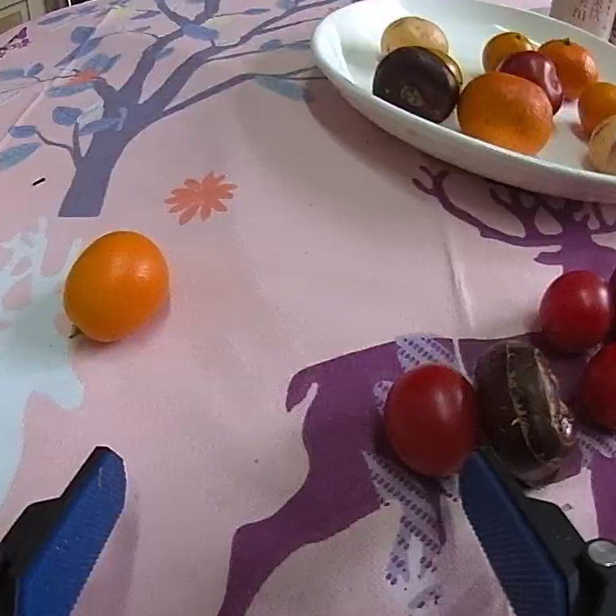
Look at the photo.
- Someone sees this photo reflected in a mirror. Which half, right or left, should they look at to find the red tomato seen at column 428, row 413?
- left
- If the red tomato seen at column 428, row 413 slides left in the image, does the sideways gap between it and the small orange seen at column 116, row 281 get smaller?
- yes
